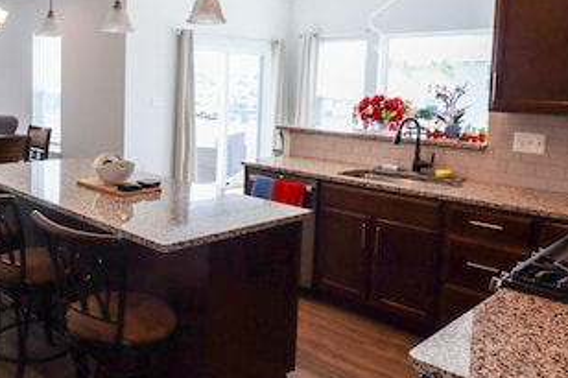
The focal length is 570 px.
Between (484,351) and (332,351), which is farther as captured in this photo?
(332,351)

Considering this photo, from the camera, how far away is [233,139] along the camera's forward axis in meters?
7.99

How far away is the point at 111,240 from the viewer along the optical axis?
1.88 m

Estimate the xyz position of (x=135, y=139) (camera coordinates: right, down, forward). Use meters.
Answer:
(-1.71, -0.57, 6.29)

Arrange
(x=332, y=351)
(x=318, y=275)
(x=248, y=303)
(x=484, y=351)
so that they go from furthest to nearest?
(x=318, y=275), (x=332, y=351), (x=248, y=303), (x=484, y=351)

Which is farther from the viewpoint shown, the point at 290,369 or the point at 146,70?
the point at 146,70

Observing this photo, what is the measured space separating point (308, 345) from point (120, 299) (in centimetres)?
166

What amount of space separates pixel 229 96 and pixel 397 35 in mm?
2460

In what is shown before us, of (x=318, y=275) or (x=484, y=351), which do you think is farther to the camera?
(x=318, y=275)

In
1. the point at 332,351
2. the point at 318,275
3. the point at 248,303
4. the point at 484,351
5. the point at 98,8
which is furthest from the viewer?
the point at 98,8

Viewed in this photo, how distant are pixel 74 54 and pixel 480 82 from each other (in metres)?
5.08

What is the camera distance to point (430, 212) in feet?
11.0

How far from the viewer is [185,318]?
7.77ft

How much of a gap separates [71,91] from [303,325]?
4609 millimetres

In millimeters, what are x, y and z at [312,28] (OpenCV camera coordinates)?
(396, -2440, 8652)

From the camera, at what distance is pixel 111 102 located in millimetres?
6227

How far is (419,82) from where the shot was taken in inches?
319

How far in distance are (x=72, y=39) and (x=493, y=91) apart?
5.00 meters

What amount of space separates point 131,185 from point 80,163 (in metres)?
0.99

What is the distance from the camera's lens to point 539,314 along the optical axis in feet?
5.27

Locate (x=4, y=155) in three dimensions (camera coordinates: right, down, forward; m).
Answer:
(-2.41, -0.28, 4.53)

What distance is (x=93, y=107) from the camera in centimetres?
645

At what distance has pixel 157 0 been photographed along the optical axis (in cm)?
629
